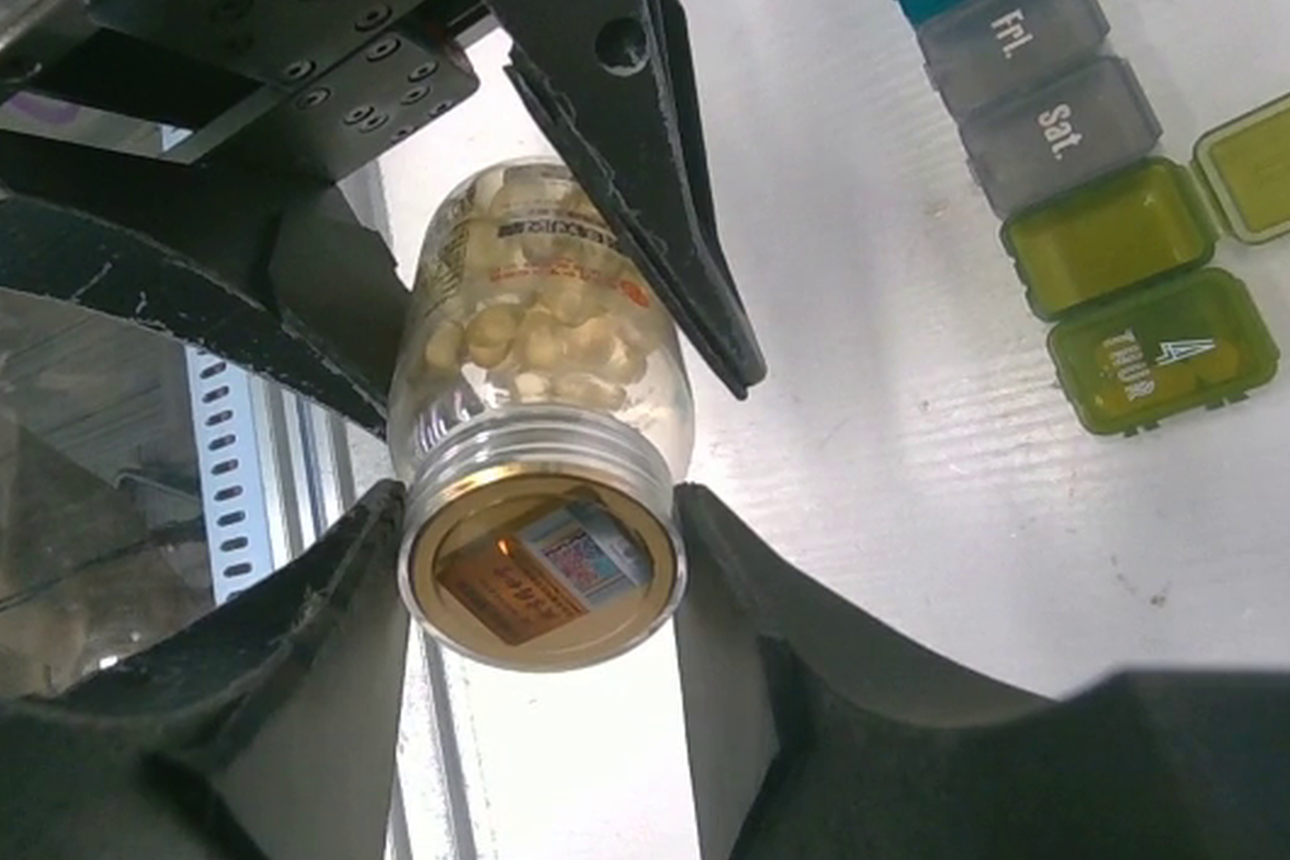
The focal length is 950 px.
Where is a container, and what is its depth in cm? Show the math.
Position in the image: (1038, 105)
Edges: (1038, 90), (1084, 184)
Span in the image = sqrt((1084 - 1038)^2 + (184 - 90)^2) = 105 px
True span: about 2.6 cm
Distance = focal length * true span / span in the image = 950 * 2.6 / 105 = 23.5 cm
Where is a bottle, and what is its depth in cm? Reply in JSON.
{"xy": [542, 421], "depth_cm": 12.6}
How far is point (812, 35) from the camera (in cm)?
28.4
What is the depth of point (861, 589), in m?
0.267
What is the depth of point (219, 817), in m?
0.061
